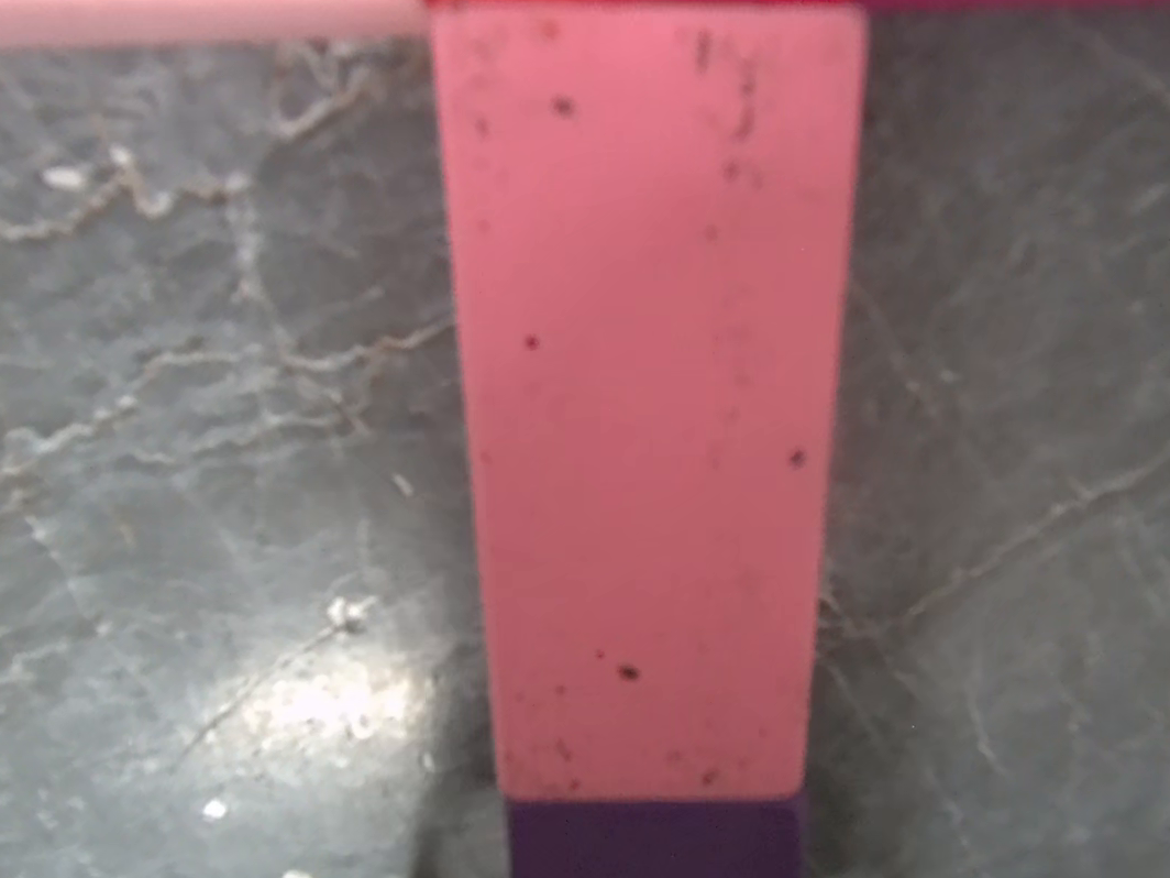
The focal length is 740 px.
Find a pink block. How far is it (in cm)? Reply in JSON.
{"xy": [651, 135], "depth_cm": 4.9}
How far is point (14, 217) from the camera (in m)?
0.065
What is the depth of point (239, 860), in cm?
9.1
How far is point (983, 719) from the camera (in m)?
0.085
